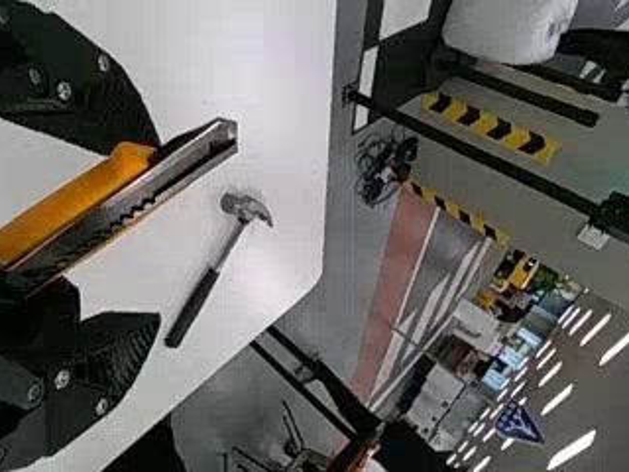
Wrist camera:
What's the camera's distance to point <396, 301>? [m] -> 4.97
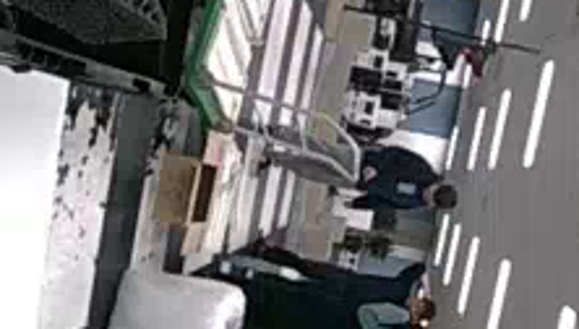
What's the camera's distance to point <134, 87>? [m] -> 0.45
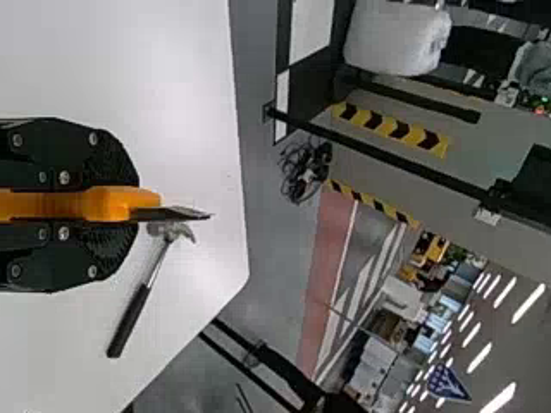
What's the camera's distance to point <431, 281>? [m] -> 10.29
